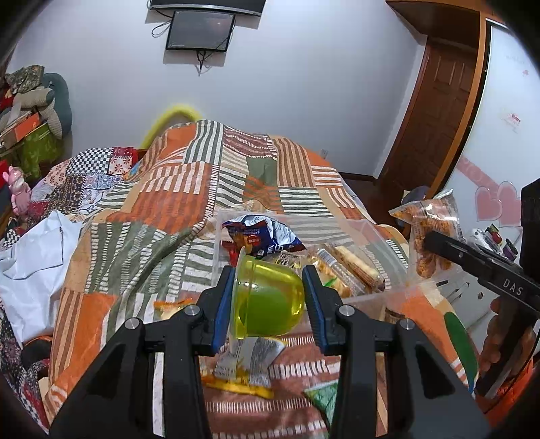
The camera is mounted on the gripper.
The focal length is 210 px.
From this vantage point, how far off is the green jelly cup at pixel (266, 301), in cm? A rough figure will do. roughly 10 cm
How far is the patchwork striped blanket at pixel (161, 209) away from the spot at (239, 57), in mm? roughly 1261 mm
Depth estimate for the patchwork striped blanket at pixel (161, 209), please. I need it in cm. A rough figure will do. roughly 38 cm
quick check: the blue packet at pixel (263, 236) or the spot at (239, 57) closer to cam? the blue packet at pixel (263, 236)
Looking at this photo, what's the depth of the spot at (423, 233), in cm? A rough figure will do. roughly 14 cm
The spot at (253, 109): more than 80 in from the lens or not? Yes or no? no
